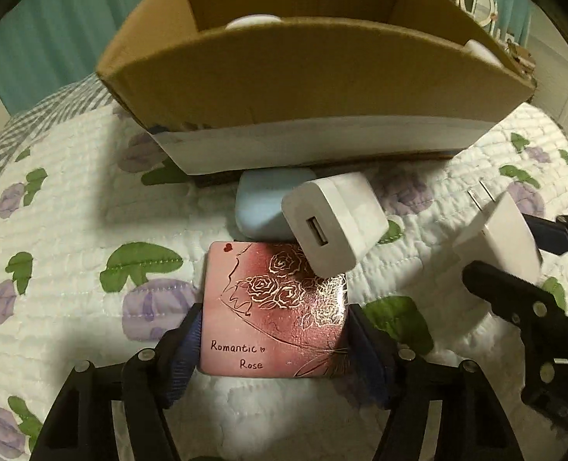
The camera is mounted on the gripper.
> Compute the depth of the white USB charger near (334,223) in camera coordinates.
8.9 centimeters
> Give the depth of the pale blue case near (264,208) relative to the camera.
12.1 centimeters
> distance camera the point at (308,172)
13.5 centimeters
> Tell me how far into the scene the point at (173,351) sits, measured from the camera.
7.2 centimeters
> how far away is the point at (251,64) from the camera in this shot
6.3 centimeters
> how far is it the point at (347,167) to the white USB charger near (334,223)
7.7 centimeters
